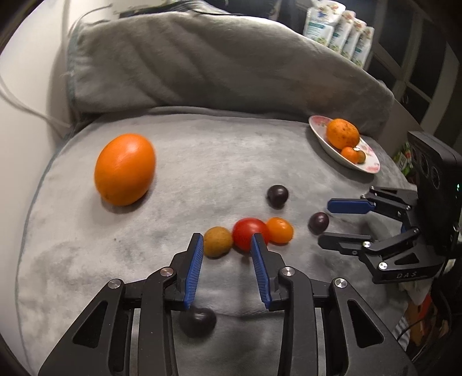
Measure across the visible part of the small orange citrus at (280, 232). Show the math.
Actual size ≈ 2.7 cm
Opposite edges: (278, 217), (283, 245)
Size in pixels = √((283 - 278)² + (245 - 217)²) = 28 px
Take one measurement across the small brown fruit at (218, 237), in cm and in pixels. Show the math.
Actual size ≈ 2.7 cm
Opposite edges: (218, 226), (218, 258)
Size in pixels = 258 - 226 = 32 px
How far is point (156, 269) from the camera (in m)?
0.13
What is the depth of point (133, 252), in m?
0.13
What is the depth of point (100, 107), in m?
0.22
